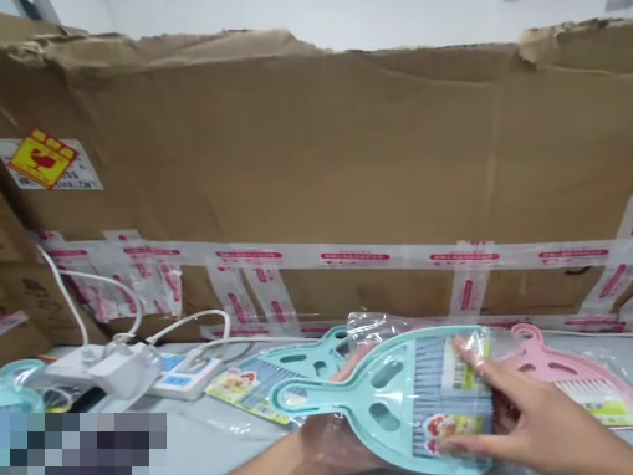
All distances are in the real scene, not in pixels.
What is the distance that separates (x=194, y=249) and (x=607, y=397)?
546mm

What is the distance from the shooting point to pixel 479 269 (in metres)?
0.459

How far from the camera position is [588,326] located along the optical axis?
19.98 inches

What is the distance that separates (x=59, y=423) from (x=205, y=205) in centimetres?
32.0

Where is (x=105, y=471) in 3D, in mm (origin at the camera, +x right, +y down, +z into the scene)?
(-209, 310, 405)

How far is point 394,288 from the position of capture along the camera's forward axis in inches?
20.75

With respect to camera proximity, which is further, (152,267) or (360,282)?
(152,267)

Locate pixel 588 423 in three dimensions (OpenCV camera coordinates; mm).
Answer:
(209, 190, 248)

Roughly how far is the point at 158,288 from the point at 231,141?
0.301 metres

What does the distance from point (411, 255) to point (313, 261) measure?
0.123 meters

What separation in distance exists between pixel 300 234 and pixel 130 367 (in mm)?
290

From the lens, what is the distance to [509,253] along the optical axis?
44.1 centimetres

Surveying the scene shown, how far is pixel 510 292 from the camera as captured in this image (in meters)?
0.486

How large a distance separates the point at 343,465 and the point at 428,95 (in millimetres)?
445

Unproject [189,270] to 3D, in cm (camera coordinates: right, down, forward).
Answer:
(-16.2, 6.1, 56.9)

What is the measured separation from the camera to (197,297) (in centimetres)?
60.6

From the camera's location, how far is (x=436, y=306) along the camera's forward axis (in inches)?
21.03

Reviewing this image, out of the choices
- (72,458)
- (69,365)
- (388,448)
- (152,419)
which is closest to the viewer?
(388,448)

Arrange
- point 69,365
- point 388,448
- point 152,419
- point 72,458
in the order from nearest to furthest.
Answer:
point 388,448, point 72,458, point 152,419, point 69,365

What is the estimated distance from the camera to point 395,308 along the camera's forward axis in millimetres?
546

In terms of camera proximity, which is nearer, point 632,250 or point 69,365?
point 632,250

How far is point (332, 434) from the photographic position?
30.9cm

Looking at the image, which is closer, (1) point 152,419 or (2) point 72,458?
(2) point 72,458
